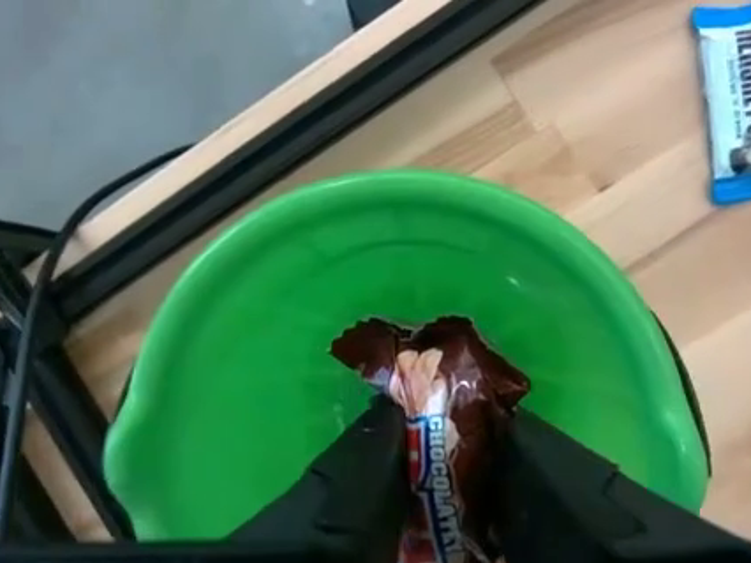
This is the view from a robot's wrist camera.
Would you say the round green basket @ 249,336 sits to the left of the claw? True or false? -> True
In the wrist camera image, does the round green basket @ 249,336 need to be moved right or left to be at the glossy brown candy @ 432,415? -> Right
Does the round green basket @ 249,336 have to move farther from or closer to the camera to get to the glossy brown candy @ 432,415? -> Closer
